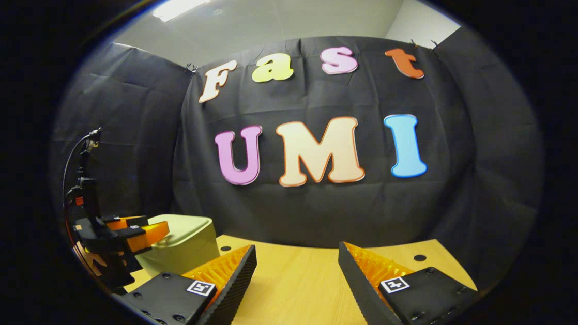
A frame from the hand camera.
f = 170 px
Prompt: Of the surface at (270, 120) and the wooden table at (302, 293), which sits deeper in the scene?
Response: The surface at (270, 120)

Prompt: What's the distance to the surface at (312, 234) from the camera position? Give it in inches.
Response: 27.1 in

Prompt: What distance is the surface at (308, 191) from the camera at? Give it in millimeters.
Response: 705 mm

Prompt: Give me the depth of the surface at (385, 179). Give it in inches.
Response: 24.0 in

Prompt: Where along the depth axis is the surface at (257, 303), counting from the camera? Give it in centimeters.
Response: 30.3 cm

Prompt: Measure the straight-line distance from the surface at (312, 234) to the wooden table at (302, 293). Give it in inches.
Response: 13.8 in

